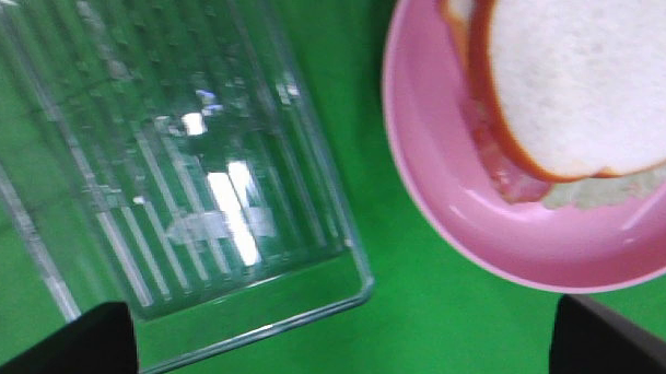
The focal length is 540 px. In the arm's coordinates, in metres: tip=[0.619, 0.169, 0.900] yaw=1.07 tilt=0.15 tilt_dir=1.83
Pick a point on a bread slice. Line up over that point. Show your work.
Bread slice: at (581, 55)
Spot straight below the gripper: (301, 173)
Offset right in the picture ≈ 0.116 m
Offset up in the picture ≈ 0.061 m
Picture right, in the arm's axes = (cos(yaw), sin(yaw)) = (cos(1.07), sin(1.07)) = (0.480, 0.877)
Picture up, in the arm's axes = (-sin(yaw), cos(yaw)) = (-0.877, 0.480)
Move = offset right × picture right + offset up × picture up = 0.116 × (0.480, 0.877) + 0.061 × (-0.877, 0.480) = (0.002, 0.131) m
New position = tip + move = (0.619, 0.169) + (0.002, 0.131) = (0.621, 0.300) m
Distance to move = √(0.002² + 0.131²) = 0.131 m
Lined up before the move (within 0.02 m)? 0.131 ≥ 0.02, so no
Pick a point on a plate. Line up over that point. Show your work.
Plate: at (569, 250)
Spot straight below the gripper: (301, 173)
Offset right in the picture ≈ 0.146 m
Offset up in the picture ≈ -0.041 m
Picture right, in the arm's axes = (cos(yaw), sin(yaw)) = (cos(1.07), sin(1.07)) = (0.480, 0.877)
Picture up, in the arm's axes = (-sin(yaw), cos(yaw)) = (-0.877, 0.480)
Move = offset right × picture right + offset up × picture up = 0.146 × (0.480, 0.877) + (-0.041) × (-0.877, 0.480) = (0.106, 0.108) m
New position = tip + move = (0.619, 0.169) + (0.106, 0.108) = (0.725, 0.277) m
Distance to move = √(0.106² + 0.108²) = 0.151 m
Lined up before the move (within 0.02 m)? 0.151 ≥ 0.02, so no
